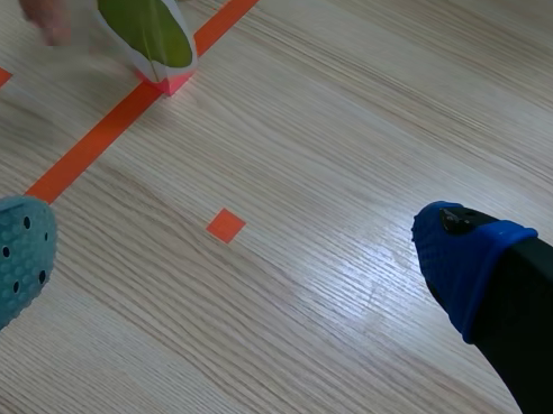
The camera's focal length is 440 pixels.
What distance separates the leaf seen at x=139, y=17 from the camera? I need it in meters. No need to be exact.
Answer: 0.29 meters
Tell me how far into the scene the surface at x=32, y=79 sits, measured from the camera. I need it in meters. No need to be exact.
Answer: 0.34 meters
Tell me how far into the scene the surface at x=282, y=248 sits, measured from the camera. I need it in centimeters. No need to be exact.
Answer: 30 centimeters
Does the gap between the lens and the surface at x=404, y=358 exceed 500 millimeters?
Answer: no
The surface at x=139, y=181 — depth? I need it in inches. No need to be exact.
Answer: 12 inches
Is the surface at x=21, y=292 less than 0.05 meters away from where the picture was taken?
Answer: no
